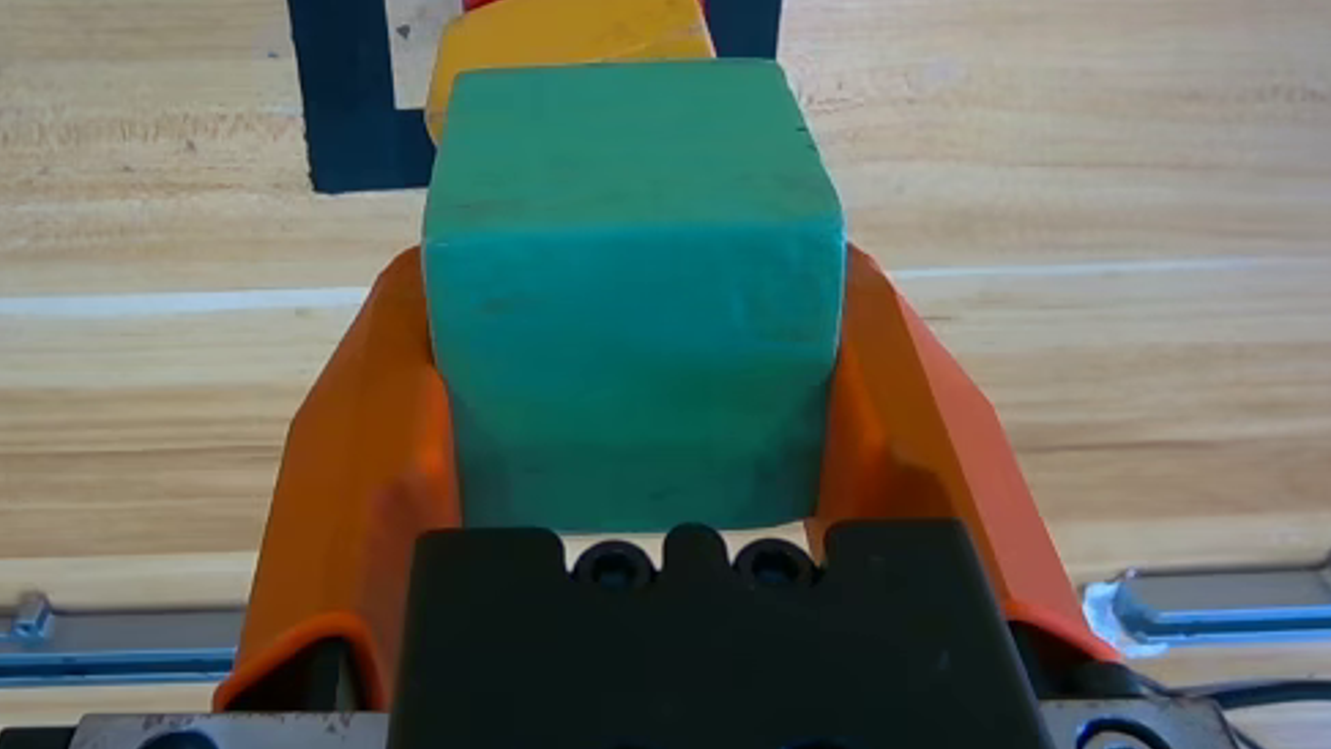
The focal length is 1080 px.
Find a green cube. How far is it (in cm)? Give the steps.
Position in the image: (632, 222)
Edge pixels: (427, 295), (843, 295)
Span in pixels = 843 − 427 = 416 px
True span ≈ 4.0 cm
Distance = focal length × true span / span in pixels = 1080 × 4.0 / 416 = 10.4 cm
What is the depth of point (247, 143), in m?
0.237
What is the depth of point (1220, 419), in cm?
28.9
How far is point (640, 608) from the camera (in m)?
0.074
